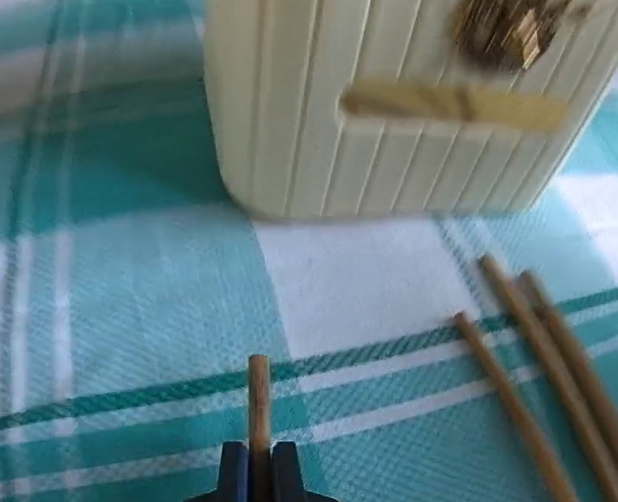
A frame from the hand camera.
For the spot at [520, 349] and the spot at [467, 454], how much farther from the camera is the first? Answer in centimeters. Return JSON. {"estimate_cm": 2.9}
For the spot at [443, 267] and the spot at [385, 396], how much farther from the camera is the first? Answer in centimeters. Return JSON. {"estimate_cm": 3.8}
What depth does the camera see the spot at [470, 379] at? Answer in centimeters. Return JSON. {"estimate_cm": 16.1}
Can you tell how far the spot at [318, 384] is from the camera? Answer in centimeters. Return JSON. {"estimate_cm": 15.1}
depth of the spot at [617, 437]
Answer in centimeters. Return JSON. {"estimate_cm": 15.0}
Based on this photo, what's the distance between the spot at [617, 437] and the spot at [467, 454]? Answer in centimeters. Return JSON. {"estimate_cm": 6.9}
